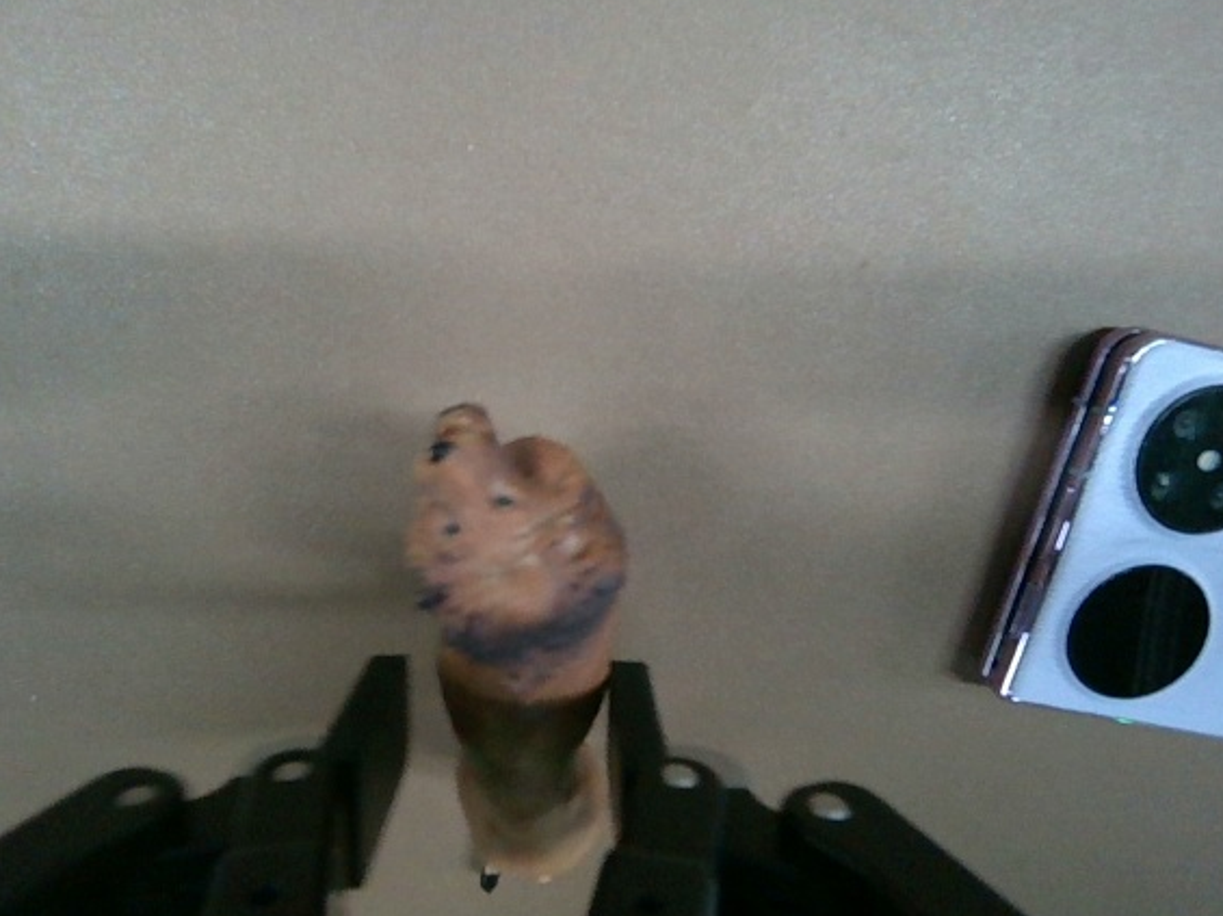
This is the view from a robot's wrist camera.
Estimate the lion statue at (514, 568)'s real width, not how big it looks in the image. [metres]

0.028 meters

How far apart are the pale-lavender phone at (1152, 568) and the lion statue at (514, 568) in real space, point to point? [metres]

0.146 meters

